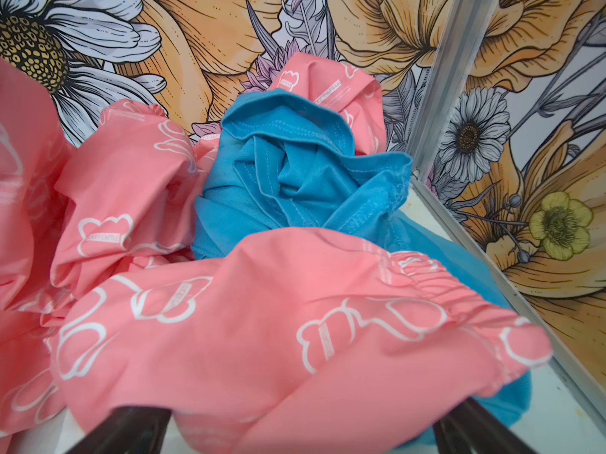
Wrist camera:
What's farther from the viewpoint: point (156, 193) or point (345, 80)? point (345, 80)
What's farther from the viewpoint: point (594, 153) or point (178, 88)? point (178, 88)
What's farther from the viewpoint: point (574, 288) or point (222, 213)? point (574, 288)
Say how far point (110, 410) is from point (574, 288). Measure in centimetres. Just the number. 37.5
